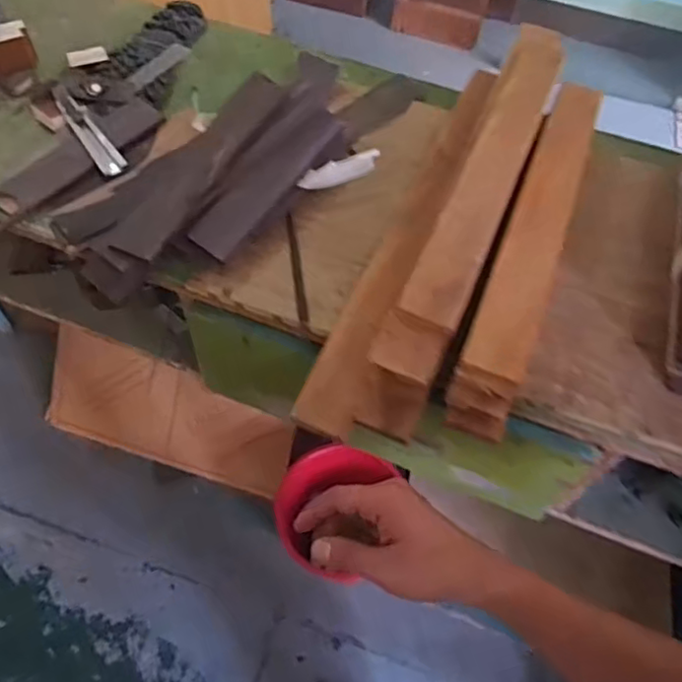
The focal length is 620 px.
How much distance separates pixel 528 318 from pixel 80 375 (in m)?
1.336

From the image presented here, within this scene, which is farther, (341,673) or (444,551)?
(341,673)

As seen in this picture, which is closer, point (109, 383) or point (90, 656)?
point (90, 656)

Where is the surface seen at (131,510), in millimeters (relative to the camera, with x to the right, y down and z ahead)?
(-503, 401, 1564)

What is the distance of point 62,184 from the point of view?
28.45 inches

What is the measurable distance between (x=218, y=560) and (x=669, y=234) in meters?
1.212

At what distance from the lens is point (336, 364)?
0.605m

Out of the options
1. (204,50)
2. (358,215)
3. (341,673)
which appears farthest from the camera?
(341,673)

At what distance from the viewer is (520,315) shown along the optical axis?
1.896ft

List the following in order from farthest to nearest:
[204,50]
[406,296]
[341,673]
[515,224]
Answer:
[341,673], [204,50], [515,224], [406,296]

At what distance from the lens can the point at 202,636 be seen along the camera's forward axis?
4.773 feet

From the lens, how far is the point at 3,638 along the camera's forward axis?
1.454 meters

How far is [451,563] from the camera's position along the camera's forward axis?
17.72 inches

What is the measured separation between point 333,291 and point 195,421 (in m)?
0.992

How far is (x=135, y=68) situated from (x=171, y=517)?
107.8cm

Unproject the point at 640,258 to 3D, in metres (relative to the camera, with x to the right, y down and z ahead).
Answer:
(0.350, -0.097, 0.712)

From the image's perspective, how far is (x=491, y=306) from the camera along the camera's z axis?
0.578m

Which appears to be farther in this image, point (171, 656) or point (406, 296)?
point (171, 656)

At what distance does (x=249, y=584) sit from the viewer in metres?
1.495

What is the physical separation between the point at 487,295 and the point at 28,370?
146.0 centimetres

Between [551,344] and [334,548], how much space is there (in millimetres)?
325

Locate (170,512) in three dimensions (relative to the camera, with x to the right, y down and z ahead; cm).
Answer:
(-40.9, 40.6, 155.7)

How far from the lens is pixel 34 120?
0.797m
